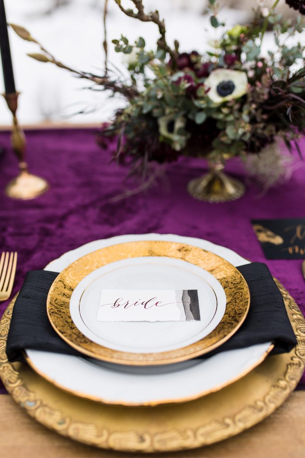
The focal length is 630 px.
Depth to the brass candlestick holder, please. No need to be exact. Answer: 106 centimetres
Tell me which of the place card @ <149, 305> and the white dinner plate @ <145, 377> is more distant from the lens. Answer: The place card
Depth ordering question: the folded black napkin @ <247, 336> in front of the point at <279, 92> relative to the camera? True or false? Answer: True
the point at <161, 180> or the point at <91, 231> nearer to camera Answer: The point at <91, 231>
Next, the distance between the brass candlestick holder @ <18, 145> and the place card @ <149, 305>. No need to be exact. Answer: 49 centimetres
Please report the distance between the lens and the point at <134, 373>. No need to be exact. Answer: 59 centimetres
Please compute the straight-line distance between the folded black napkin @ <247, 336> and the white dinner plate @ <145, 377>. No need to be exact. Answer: 11 centimetres
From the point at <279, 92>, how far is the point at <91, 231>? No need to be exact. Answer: 33 centimetres
